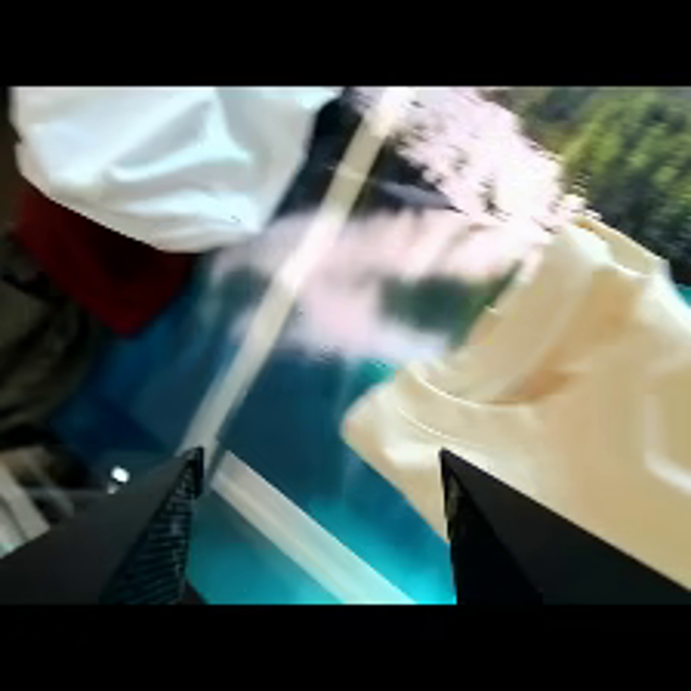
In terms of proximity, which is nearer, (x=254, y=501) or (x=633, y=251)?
(x=633, y=251)

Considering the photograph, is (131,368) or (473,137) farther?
(131,368)

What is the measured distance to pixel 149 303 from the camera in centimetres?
64.1

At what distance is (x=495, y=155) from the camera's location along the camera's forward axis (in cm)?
45.3

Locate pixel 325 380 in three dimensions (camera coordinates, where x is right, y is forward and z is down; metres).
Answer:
(0.018, 0.506, -0.002)

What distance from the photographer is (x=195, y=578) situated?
1.793 feet

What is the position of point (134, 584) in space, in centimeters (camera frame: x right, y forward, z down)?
(-2.9, 12.2, 3.5)

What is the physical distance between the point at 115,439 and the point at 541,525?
56.8 centimetres

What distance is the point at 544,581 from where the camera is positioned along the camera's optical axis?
0.109m

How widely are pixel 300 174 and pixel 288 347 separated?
14.1cm

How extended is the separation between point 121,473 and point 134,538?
1.759 feet

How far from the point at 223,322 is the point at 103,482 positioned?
0.640 feet

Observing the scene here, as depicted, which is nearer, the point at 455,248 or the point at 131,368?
the point at 455,248

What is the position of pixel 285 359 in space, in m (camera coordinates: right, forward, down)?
(-0.012, 0.535, -0.018)

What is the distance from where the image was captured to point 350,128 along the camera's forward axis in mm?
536

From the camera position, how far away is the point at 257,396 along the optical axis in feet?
1.790

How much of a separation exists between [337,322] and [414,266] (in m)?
0.069

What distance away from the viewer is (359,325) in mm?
496

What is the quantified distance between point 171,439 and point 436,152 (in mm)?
311

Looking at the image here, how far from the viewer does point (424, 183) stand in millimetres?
484

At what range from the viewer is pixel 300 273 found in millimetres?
541
